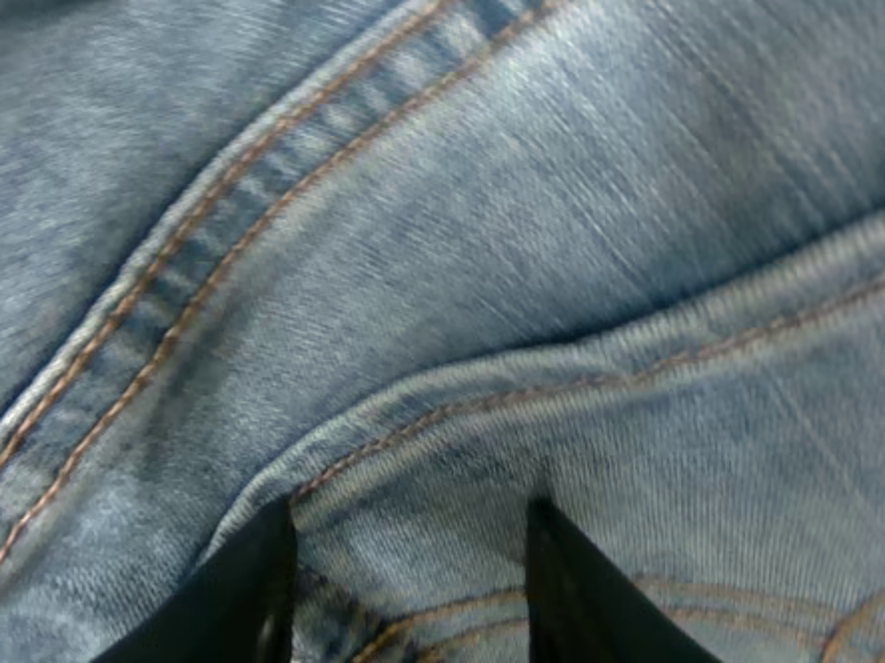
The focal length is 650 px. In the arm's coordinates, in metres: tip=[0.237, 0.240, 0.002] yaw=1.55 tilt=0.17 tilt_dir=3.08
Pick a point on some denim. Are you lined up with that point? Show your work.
Denim: at (410, 234)
Going straight down, the gripper lands at: (409, 508)
Offset right in the picture ≈ -0.001 m
Offset up in the picture ≈ 0.043 m
Picture right, in the arm's axes = (cos(yaw), sin(yaw)) = (cos(1.55), sin(1.55)) = (0.021, 1.000)
Picture up, in the arm's axes = (-sin(yaw), cos(yaw)) = (-1.000, 0.021)
Move = offset right * picture right + offset up * picture up = -0.001 * (0.021, 1.000) + 0.043 * (-1.000, 0.021) = (-0.043, 0.000) m
Goal = tip + move = (0.237, 0.240) + (-0.043, 0.000) = (0.194, 0.240) m
Length of the move = sqrt((-0.043)^2 + 0.000^2) = 0.043 m
Lined up (within 0.02 m)? 0.043 >= 0.02, so no
